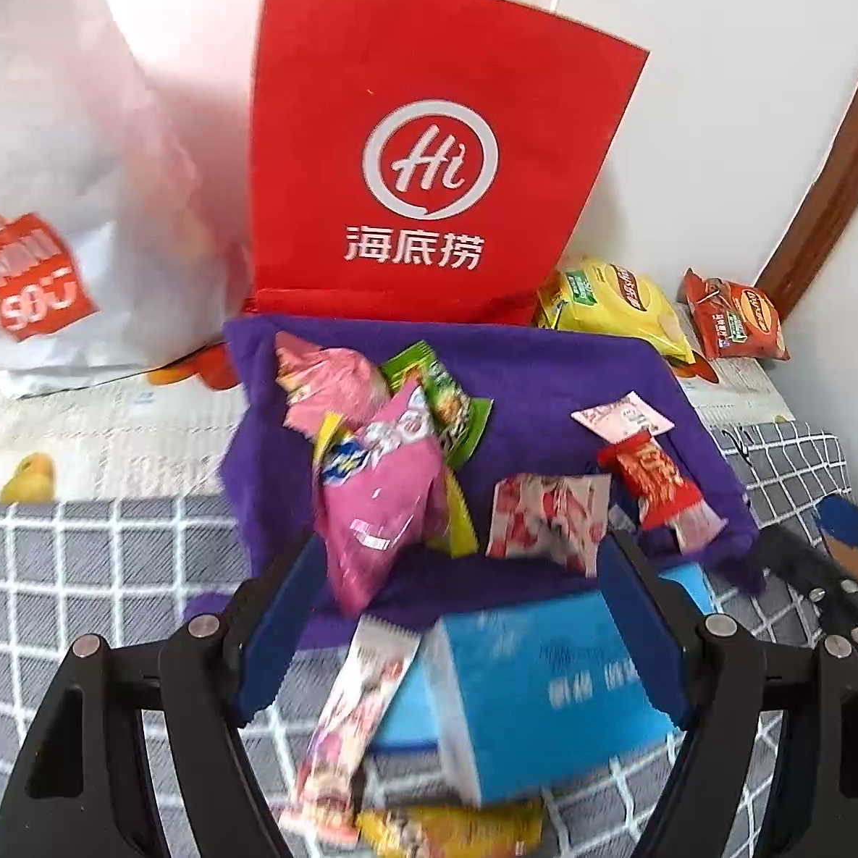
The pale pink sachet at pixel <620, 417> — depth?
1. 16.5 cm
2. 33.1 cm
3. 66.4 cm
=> 2.
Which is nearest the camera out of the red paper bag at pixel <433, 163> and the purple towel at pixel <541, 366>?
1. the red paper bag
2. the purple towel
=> 1.
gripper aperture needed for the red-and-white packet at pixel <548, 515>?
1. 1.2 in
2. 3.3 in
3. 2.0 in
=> 3.
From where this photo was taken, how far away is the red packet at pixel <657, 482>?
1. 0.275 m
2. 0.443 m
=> 1.
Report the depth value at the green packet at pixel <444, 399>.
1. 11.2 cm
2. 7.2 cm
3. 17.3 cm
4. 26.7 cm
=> 4.
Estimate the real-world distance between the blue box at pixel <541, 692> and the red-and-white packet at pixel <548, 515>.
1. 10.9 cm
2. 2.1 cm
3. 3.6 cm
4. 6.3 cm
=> 1.
